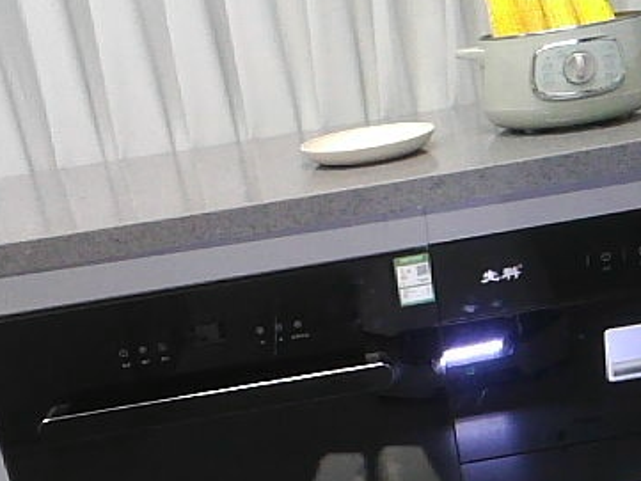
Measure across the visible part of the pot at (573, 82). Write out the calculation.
Actual span ≈ 12.5 cm
Edge pixels: (564, 29), (580, 124)
Apparent span = √((580 − 564)² + (124 − 29)²) = 96 px
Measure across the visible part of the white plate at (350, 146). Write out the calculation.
Actual span ≈ 17.1 cm
Edge pixels: (307, 154), (430, 134)
Apparent span = √((430 − 307)² + (154 − 134)²) = 125 px
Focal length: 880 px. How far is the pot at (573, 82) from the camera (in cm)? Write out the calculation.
Depth = focal length × actual span ÷ apparent span = 880 × 12.5 ÷ 96 = 114.6 cm
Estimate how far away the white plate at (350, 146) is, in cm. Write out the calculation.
Depth = focal length × actual span ÷ apparent span = 880 × 17.1 ÷ 125 = 120.4 cm
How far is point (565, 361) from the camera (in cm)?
117.4
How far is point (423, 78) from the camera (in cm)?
168.0
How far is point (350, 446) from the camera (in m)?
1.18
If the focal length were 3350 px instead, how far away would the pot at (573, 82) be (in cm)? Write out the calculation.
Depth = focal length × actual span ÷ apparent span = 3350 × 12.5 ÷ 96 = 436.2 cm
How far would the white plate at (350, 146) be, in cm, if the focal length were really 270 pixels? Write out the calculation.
Depth = focal length × actual span ÷ apparent span = 270 × 17.1 ÷ 125 = 36.9 cm
